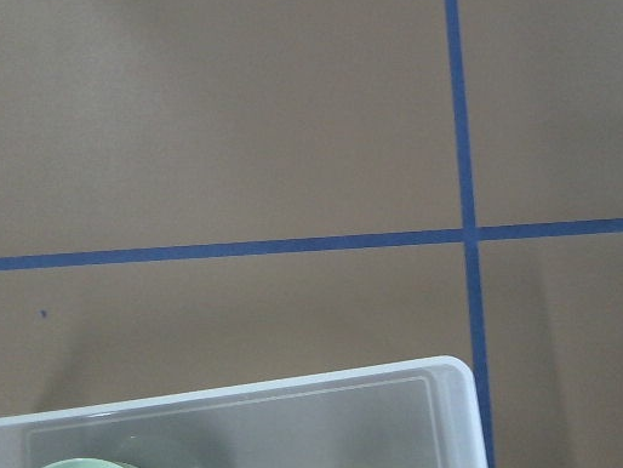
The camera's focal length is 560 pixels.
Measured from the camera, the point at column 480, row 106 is 0.420m away.
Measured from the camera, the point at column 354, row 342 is 0.398m away.
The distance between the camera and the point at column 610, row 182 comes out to 0.398m.
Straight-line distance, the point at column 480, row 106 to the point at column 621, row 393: 0.225m.
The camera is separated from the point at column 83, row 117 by 0.456m.
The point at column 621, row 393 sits 0.371m from the camera.
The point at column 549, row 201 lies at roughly 0.400m from the camera.
